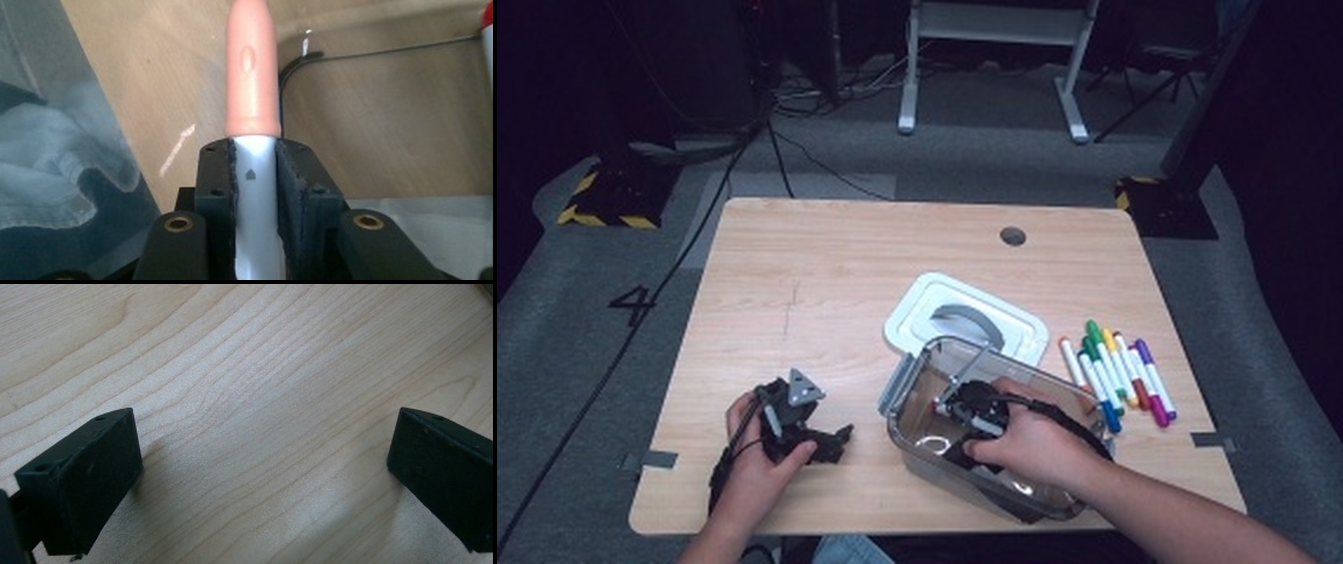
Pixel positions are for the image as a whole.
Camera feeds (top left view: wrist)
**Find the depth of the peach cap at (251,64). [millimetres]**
107 mm.

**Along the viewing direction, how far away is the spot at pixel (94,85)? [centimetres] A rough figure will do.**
19 cm.

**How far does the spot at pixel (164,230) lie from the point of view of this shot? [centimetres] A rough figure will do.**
7 cm.

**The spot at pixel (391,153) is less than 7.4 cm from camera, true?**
No.

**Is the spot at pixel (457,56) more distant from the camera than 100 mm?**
Yes.

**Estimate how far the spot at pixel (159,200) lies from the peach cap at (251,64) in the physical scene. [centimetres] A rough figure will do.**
10 cm.

